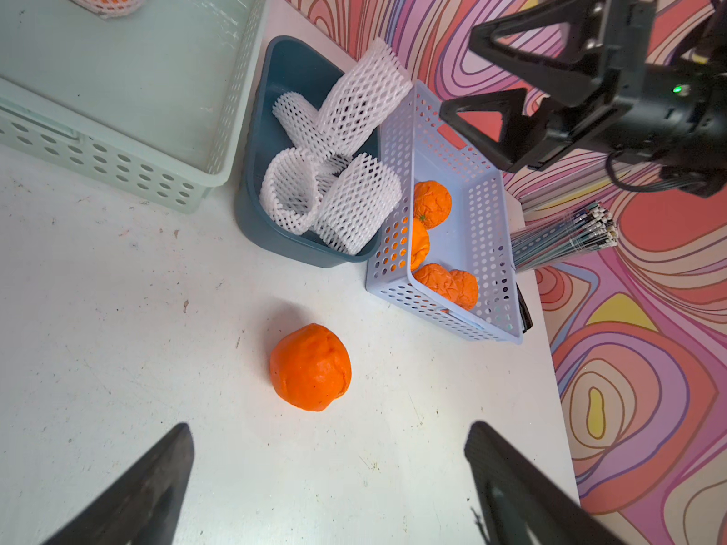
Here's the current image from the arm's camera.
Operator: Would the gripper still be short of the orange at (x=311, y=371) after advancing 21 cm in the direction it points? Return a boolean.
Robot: False
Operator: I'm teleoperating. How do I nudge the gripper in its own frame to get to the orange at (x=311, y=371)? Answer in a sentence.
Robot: Move 1.5 cm left, 10.1 cm down and 13.0 cm forward.
